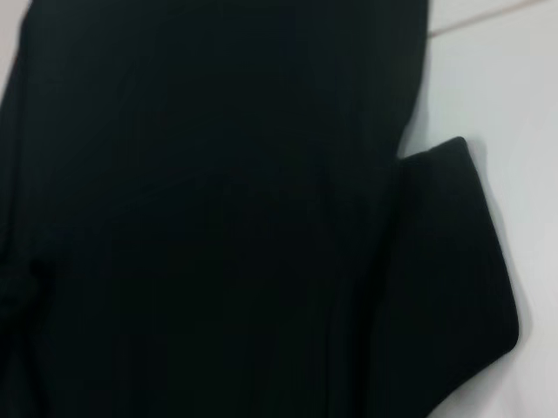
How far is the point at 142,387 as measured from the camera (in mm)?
319

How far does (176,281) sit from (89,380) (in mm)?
86

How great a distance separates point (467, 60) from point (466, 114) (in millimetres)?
35

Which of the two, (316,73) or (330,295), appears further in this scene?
(316,73)

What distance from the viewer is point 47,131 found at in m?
0.512

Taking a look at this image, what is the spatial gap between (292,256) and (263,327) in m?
0.043

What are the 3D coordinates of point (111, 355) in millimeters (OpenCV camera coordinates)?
(-112, 94, 344)

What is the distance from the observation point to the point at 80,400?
342mm

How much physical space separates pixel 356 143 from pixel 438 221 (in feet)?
0.233

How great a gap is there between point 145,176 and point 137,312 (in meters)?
0.109

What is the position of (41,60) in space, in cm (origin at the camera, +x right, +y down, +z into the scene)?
(-26.6, -16.5, 58.4)

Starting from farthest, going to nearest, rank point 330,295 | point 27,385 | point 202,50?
point 202,50
point 27,385
point 330,295

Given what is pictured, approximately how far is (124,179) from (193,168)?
0.071m

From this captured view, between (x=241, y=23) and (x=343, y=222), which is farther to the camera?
(x=241, y=23)

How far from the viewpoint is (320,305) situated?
0.911ft

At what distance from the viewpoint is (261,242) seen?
317 mm

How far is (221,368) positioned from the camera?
295 millimetres

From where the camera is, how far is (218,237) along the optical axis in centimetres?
33.7

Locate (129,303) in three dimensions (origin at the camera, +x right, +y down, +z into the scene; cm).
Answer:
(-10.3, 6.2, 35.5)

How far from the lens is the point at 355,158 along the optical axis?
0.305 meters

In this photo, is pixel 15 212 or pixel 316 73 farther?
pixel 15 212

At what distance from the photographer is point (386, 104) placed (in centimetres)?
31.1

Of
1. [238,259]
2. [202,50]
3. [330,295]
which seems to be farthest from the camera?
[202,50]
